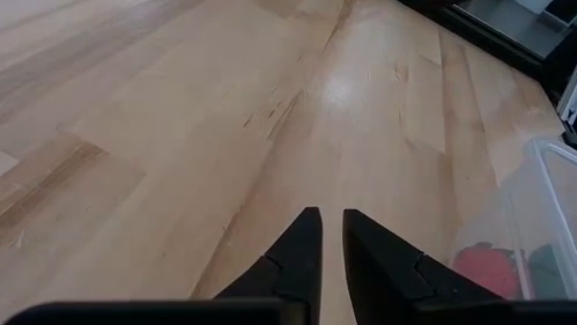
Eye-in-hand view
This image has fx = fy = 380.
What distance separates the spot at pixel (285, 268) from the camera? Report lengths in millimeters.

Around 69 mm

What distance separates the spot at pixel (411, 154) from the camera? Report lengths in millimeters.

Around 294 mm

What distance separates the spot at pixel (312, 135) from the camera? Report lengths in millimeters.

Around 260 mm

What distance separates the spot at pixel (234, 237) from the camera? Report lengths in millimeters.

Around 181 mm

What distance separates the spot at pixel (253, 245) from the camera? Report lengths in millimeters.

Around 182 mm

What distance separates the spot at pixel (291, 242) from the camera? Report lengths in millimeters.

Around 82 mm

